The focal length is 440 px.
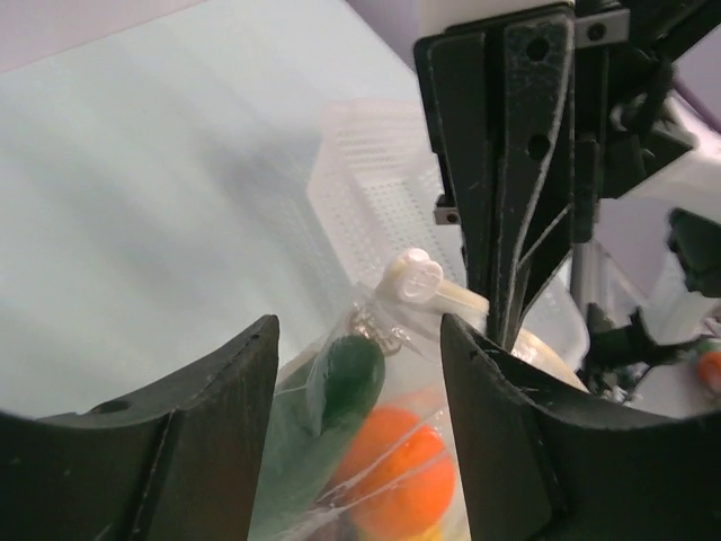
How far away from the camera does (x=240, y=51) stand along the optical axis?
53.7cm

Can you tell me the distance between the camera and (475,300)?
16.4 cm

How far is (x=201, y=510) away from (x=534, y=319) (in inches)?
21.55

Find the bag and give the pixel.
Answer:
[299,451]

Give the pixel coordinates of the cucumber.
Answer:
(344, 383)

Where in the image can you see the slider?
(411,274)

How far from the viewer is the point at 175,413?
6.9 cm

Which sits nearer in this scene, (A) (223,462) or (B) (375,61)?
(A) (223,462)

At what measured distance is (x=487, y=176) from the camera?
16.1 cm

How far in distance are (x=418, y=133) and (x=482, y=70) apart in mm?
423

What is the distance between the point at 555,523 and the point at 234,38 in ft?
1.999

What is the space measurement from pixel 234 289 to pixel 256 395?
284mm

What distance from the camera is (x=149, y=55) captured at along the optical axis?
44.7 centimetres

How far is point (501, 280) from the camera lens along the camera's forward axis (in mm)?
162

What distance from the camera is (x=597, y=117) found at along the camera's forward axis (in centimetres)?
16.4

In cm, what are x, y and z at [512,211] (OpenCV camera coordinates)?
(5.4, -2.1, 15.6)

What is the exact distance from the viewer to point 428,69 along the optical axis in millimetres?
161

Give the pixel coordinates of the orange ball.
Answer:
[394, 468]

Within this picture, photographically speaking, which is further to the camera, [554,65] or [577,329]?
[577,329]

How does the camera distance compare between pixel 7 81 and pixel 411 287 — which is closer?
pixel 411 287

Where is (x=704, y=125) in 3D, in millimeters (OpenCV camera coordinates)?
(220, -93, 273)
